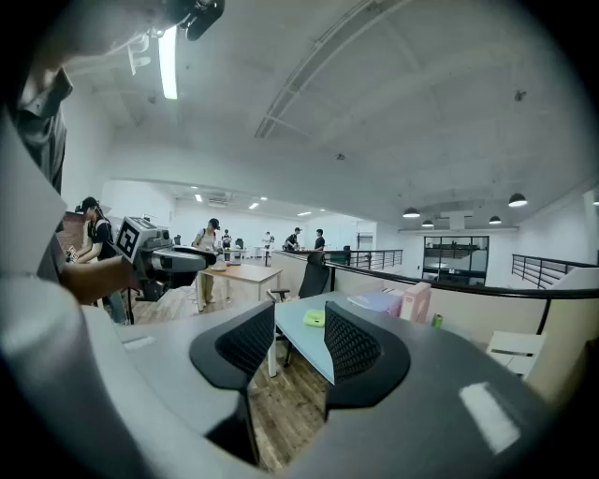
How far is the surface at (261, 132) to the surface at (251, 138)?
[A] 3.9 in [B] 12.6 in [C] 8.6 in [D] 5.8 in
B
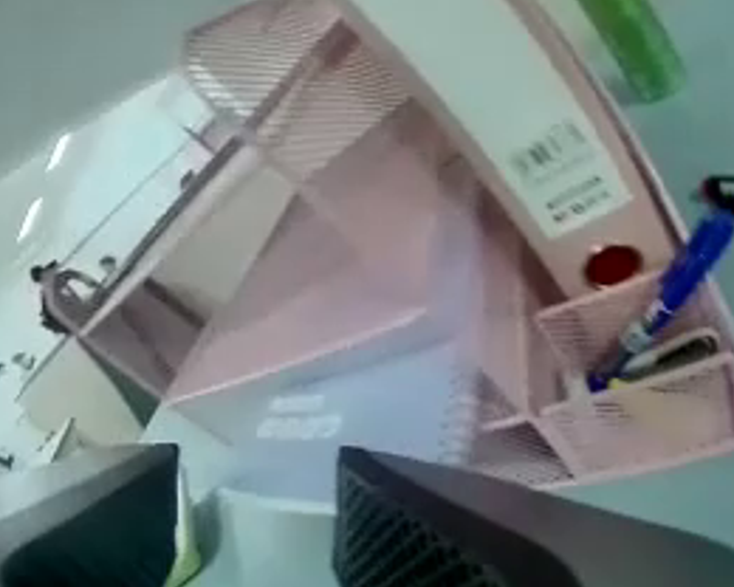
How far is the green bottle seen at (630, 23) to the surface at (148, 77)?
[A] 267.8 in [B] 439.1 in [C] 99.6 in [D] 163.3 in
D
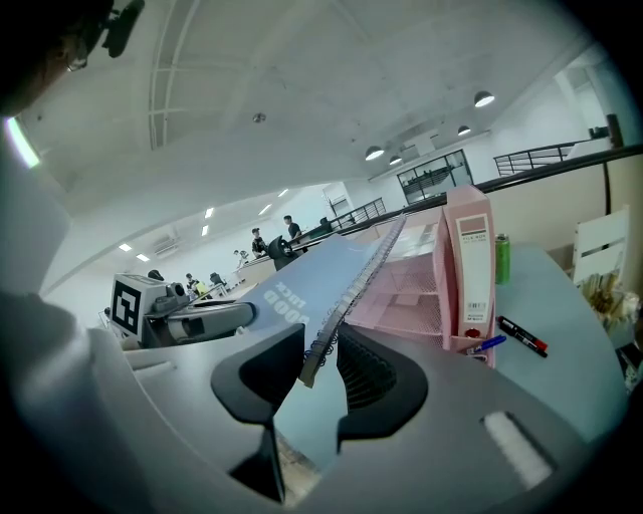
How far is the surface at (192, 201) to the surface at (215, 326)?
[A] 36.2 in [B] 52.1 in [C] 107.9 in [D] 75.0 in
C
